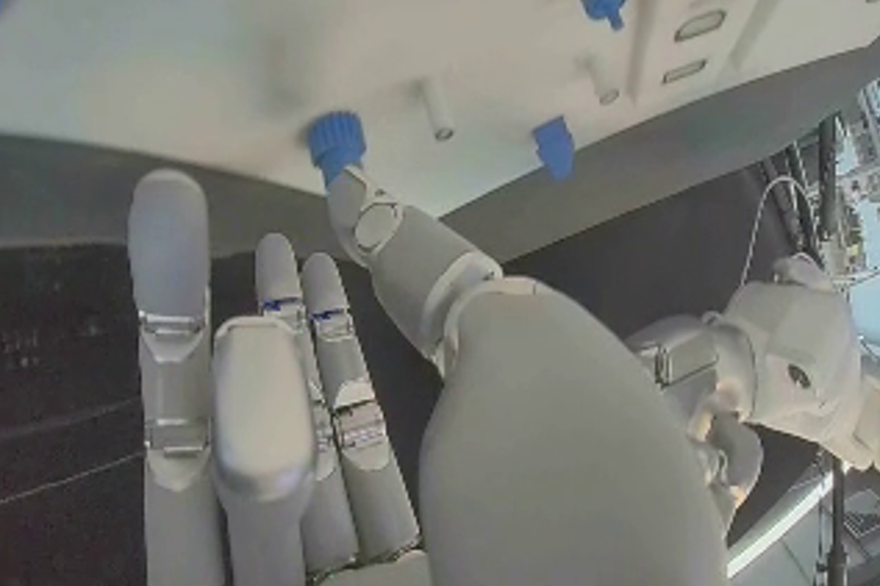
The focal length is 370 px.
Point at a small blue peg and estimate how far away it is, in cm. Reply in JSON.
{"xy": [337, 131], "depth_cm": 12.7}
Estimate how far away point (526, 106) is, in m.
0.167
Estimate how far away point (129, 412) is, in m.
0.500
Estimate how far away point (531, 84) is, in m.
0.150
